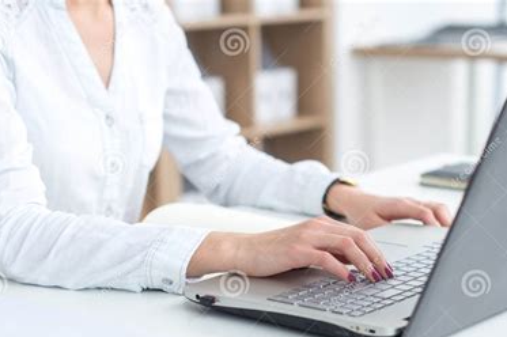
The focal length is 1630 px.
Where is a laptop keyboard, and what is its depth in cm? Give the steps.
Position in the image: (364, 288)
Endpoints: (269, 299), (430, 271)
Size in pixels = sqrt((430 - 269)^2 + (299 - 271)^2) = 163 px
True size ≈ 15.1 cm
Distance from the camera = focal length * true size / size in pixels = 1630 * 15.1 / 163 = 151.0 cm
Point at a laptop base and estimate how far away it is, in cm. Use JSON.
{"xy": [310, 326], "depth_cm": 146.2}
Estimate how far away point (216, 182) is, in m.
2.143
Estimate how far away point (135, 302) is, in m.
1.591
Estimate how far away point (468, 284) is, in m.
1.428
